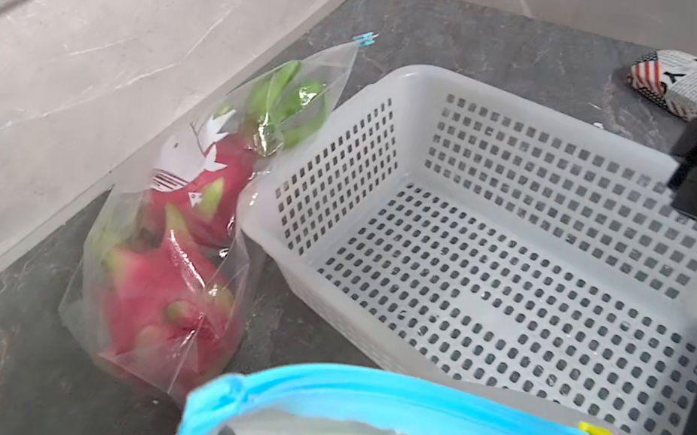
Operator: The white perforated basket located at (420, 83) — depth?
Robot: 52.5 cm.
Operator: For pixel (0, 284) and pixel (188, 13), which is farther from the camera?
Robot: Pixel (188, 13).
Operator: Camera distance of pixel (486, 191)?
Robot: 54.8 cm.
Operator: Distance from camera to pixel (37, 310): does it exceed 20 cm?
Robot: Yes.
